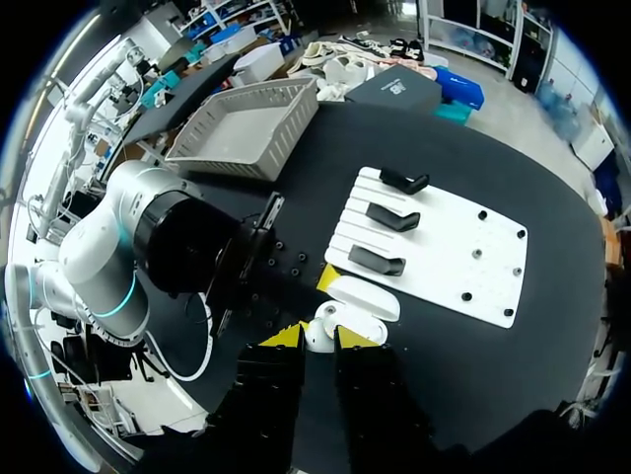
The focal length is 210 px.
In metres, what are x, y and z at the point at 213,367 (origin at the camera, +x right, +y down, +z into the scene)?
(-0.190, 0.214, 0.292)

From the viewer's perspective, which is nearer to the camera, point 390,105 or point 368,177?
point 368,177

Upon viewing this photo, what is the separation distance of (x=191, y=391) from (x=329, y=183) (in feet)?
1.595

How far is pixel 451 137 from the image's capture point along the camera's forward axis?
0.945 ft

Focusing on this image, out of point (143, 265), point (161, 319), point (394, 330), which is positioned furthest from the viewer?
point (161, 319)

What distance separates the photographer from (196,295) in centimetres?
33.8

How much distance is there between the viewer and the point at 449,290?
228 mm

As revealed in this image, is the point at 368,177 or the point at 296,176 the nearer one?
the point at 368,177

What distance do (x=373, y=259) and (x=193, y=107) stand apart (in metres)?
1.204

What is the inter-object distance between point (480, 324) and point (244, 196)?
0.444 metres

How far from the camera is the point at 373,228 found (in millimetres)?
275

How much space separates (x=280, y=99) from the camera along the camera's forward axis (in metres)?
0.396

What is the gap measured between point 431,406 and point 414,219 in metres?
0.259

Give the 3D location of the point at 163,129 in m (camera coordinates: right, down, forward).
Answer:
(-0.801, -0.604, 0.707)

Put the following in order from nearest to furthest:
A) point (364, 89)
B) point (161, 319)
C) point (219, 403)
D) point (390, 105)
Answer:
1. point (219, 403)
2. point (161, 319)
3. point (390, 105)
4. point (364, 89)

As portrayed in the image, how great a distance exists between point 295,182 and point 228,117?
375 millimetres

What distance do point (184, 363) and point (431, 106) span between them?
1032 mm

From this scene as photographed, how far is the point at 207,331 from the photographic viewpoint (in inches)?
12.32

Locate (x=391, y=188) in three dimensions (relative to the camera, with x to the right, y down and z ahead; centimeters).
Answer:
(10.5, -8.8, 28.2)

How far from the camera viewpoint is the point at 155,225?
92 mm

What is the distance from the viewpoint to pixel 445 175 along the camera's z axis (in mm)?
275

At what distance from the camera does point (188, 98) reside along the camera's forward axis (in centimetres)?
72.2
